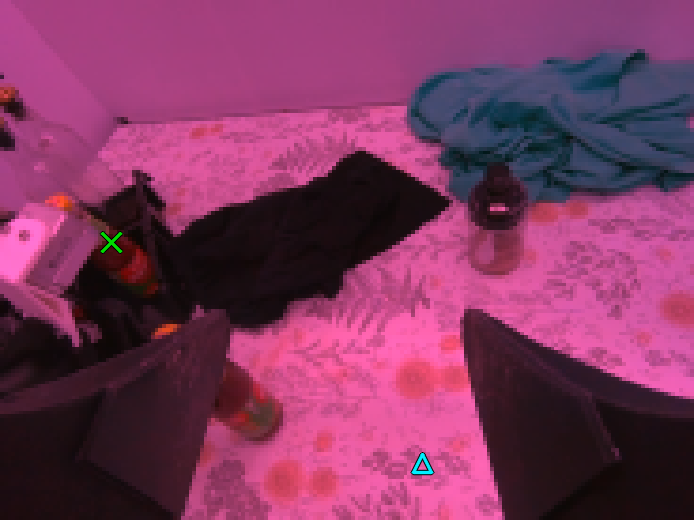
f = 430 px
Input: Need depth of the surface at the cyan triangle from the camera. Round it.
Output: 16 inches.
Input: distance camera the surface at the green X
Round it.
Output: 21 inches.
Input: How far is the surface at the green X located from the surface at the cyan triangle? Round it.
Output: 17 inches.
